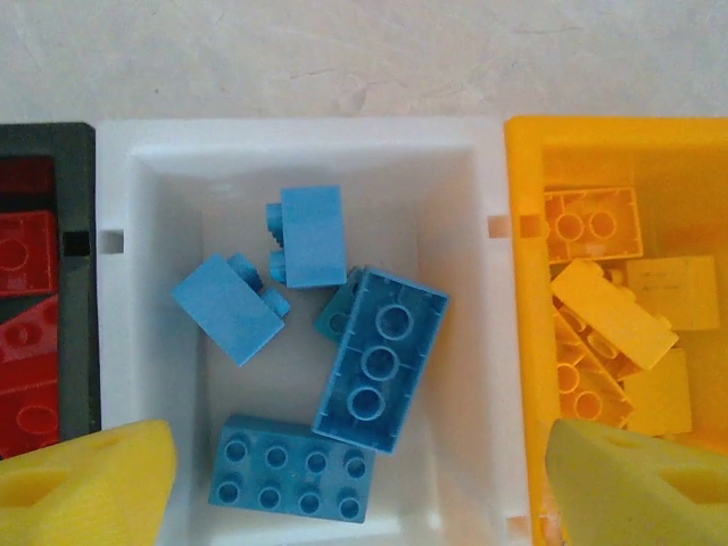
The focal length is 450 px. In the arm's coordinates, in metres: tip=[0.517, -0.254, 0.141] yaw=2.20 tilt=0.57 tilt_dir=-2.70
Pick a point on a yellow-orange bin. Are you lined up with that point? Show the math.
Yellow-orange bin: at (518, 228)
Going straight down, the gripper lands at: (337, 393)
Gap right in the picture ≈ 0.054 m
Gap up in the picture ≈ 0.054 m
Picture right, in the arm's axes = (cos(yaw), sin(yaw)) = (cos(2.20), sin(2.20)) = (-0.589, 0.808)
Picture up, in the arm's axes = (-sin(yaw), cos(yaw)) = (-0.808, -0.589)
Move = gap right × picture right + gap up × picture up = 0.054 × (-0.589, 0.808) + 0.054 × (-0.808, -0.589) = (-0.075, 0.012) m
Target = tip + move = (0.517, -0.254) + (-0.075, 0.012) = (0.442, -0.242) m
Distance to move = √((-0.075)² + 0.012²) = 0.076 m
Lined up (within 0.02 m)? 0.076 ≥ 0.02, so no
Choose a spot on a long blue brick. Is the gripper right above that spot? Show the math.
Long blue brick: at (381, 358)
Going straight down, the gripper lands at: (337, 393)
Gap right in the picture ≈ 0.015 m
Gap up in the picture ≈ 0.012 m
Picture right, in the arm's axes = (cos(yaw), sin(yaw)) = (cos(2.20), sin(2.20)) = (-0.589, 0.808)
Picture up, in the arm's axes = (-sin(yaw), cos(yaw)) = (-0.808, -0.589)
Move = gap right × picture right + gap up × picture up = 0.015 × (-0.589, 0.808) + 0.012 × (-0.808, -0.589) = (-0.019, 0.005) m
Target = tip + move = (0.517, -0.254) + (-0.019, 0.005) = (0.498, -0.249) m
Distance to move = √((-0.019)² + 0.005²) = 0.01965 m
Lined up (within 0.02 m)? 0.01965 < 0.02, so yes
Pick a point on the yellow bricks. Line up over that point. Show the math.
Yellow bricks: at (592, 222)
Going straight down, the gripper lands at: (337, 393)
Gap right in the picture ≈ 0.106 m
Gap up in the picture ≈ 0.065 m
Picture right, in the arm's axes = (cos(yaw), sin(yaw)) = (cos(2.20), sin(2.20)) = (-0.589, 0.808)
Picture up, in the arm's axes = (-sin(yaw), cos(yaw)) = (-0.808, -0.589)
Move = gap right × picture right + gap up × picture up = 0.106 × (-0.589, 0.808) + 0.065 × (-0.808, -0.589) = (-0.115, 0.047) m
Target = tip + move = (0.517, -0.254) + (-0.115, 0.047) = (0.402, -0.207) m
Distance to move = √((-0.115)² + 0.047²) = 0.124 m
Already lined up (within 0.02 m)? 0.124 ≥ 0.02, so no
